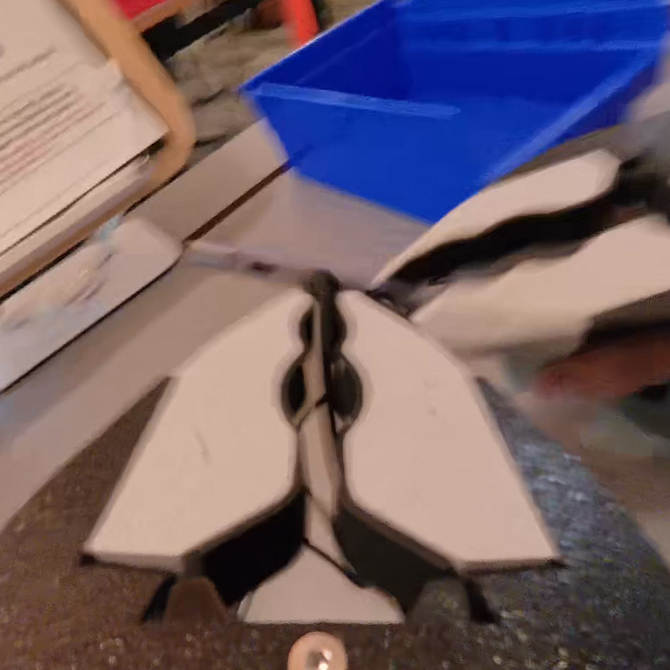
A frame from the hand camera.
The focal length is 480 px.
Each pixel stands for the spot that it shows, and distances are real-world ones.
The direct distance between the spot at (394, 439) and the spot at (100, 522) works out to 4.6 centimeters.
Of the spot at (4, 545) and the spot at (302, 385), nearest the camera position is the spot at (4, 545).
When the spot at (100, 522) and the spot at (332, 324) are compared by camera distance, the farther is the spot at (332, 324).
